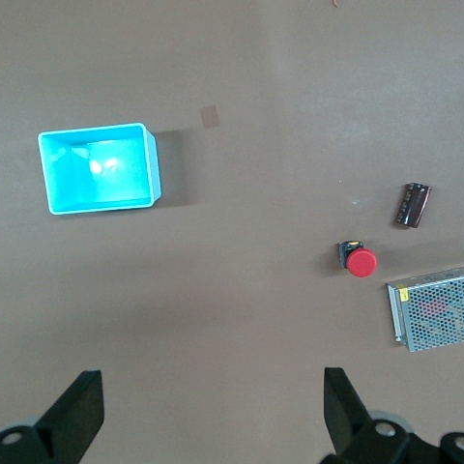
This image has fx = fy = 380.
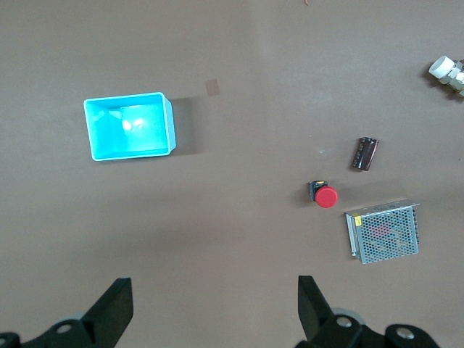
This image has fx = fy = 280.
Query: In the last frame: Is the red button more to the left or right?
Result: right
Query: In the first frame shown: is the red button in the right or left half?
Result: right
